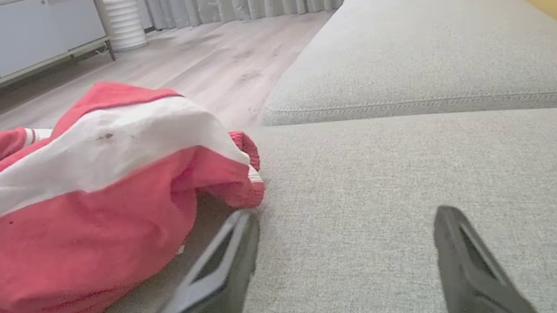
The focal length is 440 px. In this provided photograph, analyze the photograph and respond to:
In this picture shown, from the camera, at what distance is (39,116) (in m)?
2.208

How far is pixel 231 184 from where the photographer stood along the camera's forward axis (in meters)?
0.264

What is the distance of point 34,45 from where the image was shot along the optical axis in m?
2.542

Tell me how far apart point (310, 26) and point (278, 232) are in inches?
119.66

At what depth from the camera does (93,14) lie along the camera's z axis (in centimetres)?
298.5

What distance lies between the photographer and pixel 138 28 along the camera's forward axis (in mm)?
3461

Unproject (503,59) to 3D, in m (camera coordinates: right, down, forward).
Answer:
(0.328, -0.143, 0.608)

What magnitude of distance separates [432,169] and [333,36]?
2.148ft

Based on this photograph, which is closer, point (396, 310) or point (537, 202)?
point (396, 310)

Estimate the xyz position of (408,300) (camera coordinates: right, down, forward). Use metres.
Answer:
(0.065, 0.073, 0.210)

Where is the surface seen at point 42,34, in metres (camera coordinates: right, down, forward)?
(-1.270, -0.656, 2.592)

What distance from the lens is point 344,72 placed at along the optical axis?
68.6cm

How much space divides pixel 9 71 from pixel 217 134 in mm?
2520

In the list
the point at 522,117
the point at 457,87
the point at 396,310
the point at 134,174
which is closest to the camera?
the point at 396,310

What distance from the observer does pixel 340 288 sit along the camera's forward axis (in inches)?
8.90

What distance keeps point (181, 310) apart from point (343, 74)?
2.078ft

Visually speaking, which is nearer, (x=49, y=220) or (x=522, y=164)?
(x=49, y=220)

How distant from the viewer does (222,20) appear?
401.1 centimetres

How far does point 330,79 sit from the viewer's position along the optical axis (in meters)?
0.678

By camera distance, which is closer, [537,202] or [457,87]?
[537,202]

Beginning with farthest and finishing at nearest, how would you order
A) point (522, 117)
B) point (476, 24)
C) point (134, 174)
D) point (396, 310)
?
point (476, 24)
point (522, 117)
point (134, 174)
point (396, 310)

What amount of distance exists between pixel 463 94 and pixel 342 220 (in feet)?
1.258

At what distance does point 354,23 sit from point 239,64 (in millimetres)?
1541
